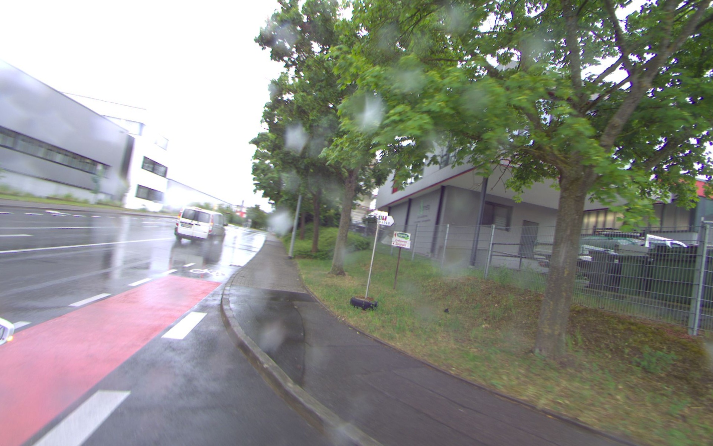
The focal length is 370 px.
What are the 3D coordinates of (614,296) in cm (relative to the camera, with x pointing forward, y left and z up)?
(765, -536, -127)

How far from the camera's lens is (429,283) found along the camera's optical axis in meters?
10.7

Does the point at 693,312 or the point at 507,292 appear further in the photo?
the point at 507,292

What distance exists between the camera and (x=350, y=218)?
12.3 m

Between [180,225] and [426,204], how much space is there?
43.1 ft

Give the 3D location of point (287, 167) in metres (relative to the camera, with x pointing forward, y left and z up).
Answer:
(12.56, 2.42, 2.17)

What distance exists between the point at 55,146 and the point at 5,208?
18512mm

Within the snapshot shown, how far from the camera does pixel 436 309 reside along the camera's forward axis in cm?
858

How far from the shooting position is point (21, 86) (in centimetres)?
2836

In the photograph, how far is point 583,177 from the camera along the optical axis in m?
5.09

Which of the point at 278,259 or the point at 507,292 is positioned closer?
the point at 507,292

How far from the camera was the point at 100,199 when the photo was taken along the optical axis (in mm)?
36479

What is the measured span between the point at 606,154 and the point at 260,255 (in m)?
17.4

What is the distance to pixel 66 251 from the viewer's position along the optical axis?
9.82m

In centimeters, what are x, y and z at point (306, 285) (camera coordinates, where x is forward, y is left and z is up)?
(1012, 143, -140)

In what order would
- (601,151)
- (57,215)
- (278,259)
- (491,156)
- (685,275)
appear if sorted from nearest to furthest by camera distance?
(601,151), (491,156), (685,275), (278,259), (57,215)

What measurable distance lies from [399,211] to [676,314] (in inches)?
833

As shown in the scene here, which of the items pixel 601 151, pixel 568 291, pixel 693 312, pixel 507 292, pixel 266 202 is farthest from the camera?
pixel 266 202

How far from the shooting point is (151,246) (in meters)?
14.8

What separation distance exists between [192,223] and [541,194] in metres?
16.7

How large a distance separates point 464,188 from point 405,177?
14.4m

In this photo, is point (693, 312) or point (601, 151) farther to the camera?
point (693, 312)

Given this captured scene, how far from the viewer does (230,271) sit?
11.9 meters
